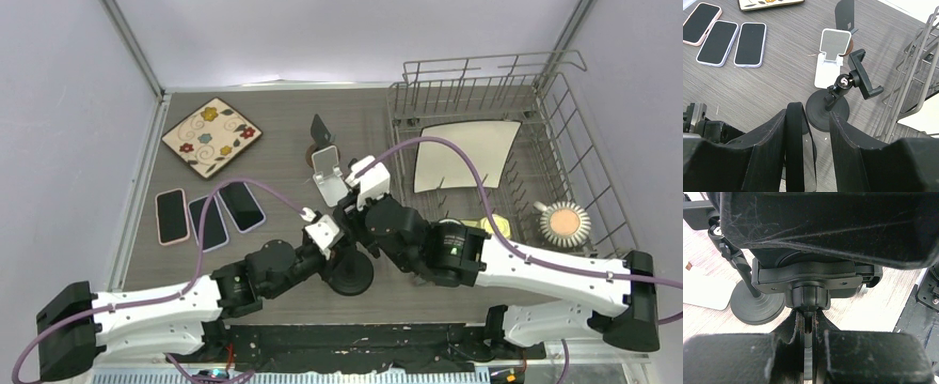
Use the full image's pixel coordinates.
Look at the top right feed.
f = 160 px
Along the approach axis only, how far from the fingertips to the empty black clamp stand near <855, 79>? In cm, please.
8.6 cm.
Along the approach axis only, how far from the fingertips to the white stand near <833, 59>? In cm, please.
25.0 cm.
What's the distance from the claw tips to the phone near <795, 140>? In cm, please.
3.7 cm.
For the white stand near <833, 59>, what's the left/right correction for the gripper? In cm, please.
5.7 cm to the right.
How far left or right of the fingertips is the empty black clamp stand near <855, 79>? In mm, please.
67 mm to the right.
